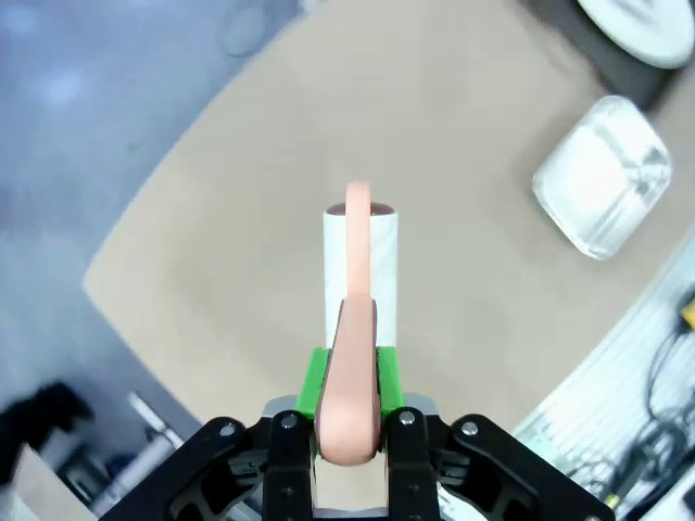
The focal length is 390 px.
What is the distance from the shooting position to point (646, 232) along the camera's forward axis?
16.94 inches

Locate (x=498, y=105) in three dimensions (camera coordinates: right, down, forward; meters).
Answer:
(0.189, -0.199, 0.435)

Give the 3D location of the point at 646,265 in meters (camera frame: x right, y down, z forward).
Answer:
(0.416, -0.002, 0.435)

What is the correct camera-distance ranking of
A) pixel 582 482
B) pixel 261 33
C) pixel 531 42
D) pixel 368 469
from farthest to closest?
1. pixel 261 33
2. pixel 582 482
3. pixel 368 469
4. pixel 531 42

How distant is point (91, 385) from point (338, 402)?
1947mm

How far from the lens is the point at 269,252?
1.575ft

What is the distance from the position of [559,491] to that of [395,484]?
4.1 centimetres

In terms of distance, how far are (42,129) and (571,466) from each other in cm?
232.6

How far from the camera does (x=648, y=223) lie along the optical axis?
42.9cm

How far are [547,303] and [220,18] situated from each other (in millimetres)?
1524

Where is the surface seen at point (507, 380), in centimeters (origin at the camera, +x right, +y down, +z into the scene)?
(21.0, 14.8, 47.0)

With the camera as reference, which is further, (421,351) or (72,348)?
(72,348)

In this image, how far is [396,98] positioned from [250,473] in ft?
1.45

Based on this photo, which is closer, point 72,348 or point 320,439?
point 320,439

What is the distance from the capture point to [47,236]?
1475 mm

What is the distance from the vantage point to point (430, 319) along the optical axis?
47.1cm

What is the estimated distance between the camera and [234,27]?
129.3cm

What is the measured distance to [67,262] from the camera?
1.48m

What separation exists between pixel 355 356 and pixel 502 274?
0.38 metres

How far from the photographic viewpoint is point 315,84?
0.45 metres

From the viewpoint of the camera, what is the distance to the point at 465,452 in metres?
0.10

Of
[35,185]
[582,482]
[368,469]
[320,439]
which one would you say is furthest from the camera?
[35,185]

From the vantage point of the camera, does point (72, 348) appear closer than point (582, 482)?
No
